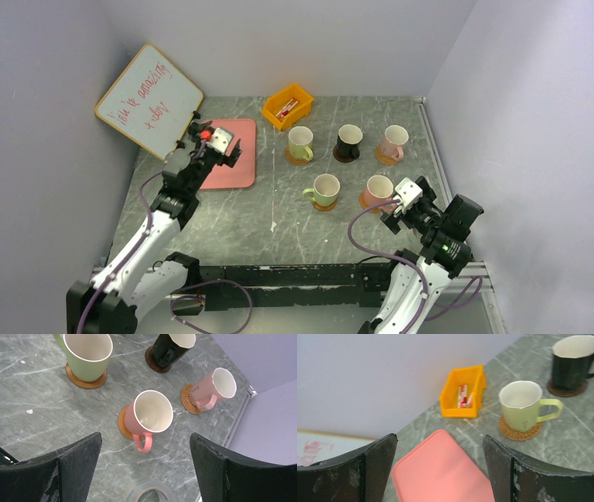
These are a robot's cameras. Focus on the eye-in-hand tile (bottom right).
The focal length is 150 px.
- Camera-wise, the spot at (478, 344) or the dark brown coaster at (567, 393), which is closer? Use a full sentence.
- Out of the spot at (478, 344) and the dark brown coaster at (567, 393), closest to the camera is the dark brown coaster at (567, 393).
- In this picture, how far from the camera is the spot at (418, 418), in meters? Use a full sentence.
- The spot at (418, 418) appears at a camera distance of 0.597 meters.
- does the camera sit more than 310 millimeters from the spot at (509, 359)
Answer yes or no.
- Yes.
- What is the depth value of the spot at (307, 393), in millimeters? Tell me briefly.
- The depth of the spot at (307, 393) is 413 millimeters.
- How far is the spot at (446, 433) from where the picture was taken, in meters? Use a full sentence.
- Measured from the camera, the spot at (446, 433) is 0.484 meters away.
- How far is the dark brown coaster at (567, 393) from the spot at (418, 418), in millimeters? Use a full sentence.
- The distance separating the dark brown coaster at (567, 393) and the spot at (418, 418) is roughly 476 millimeters.
